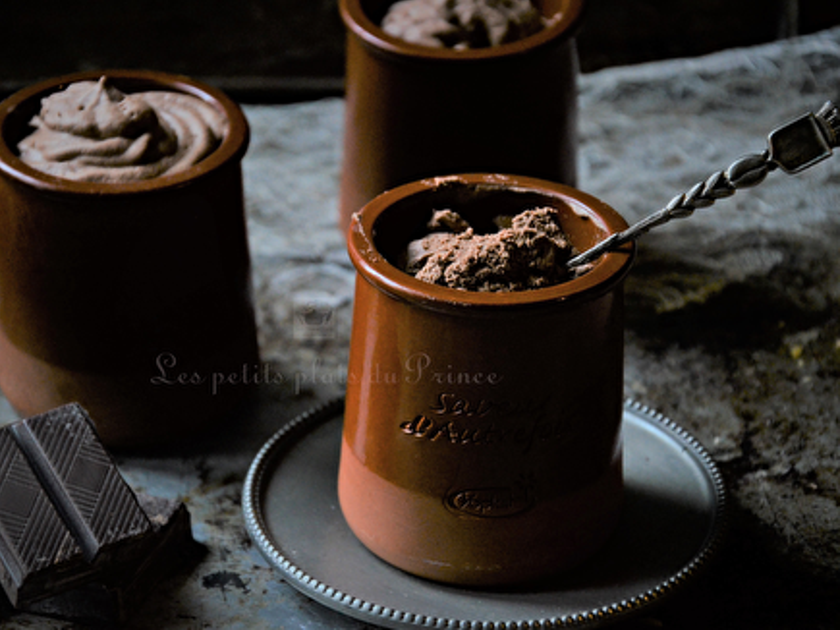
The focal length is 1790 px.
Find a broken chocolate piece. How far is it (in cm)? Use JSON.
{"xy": [12, 516], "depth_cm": 45.2}
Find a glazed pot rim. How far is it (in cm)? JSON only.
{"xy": [487, 300], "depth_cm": 42.6}
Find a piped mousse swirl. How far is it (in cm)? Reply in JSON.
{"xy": [120, 134], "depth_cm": 50.0}
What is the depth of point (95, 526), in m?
0.454
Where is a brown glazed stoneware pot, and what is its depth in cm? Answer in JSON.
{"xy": [481, 395], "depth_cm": 43.8}
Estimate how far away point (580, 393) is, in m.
0.445
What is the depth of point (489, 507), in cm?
45.3
